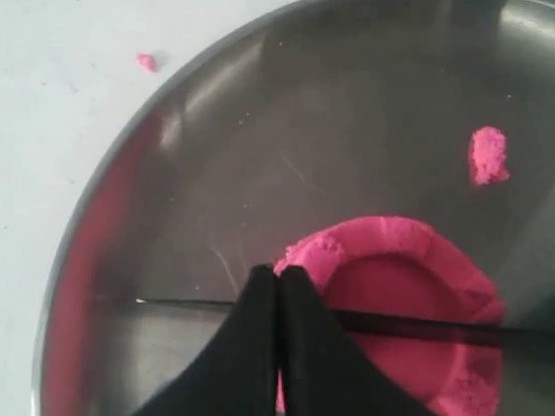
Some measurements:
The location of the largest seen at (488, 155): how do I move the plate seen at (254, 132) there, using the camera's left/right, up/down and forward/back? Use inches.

Right 3.4 inches, then down 0.3 inches, then back 0.0 inches

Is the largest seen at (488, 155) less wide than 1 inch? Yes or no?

Yes

